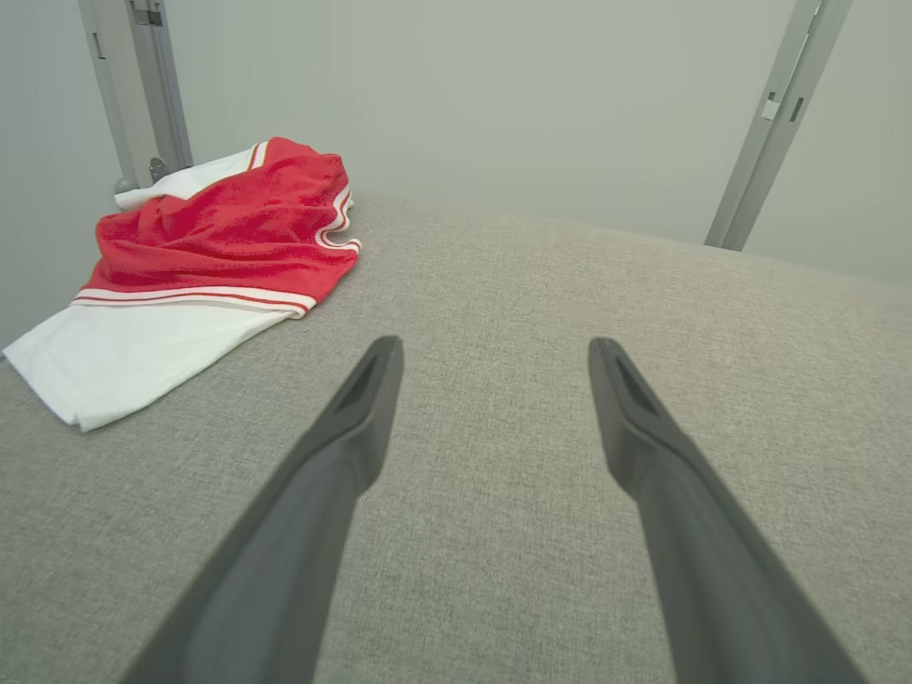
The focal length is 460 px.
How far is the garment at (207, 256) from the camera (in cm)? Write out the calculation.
Actual size ≈ 26.9 cm
Opposite edges: (15, 368), (347, 176)
Size in pixels = √((347 - 15)² + (368 - 176)²) = 384 px
Depth = focal length · actual size / size in pixels = 460 · 26.9 / 384 = 32.2 cm
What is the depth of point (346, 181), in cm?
42.4
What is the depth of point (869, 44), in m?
0.619
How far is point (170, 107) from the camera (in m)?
0.809
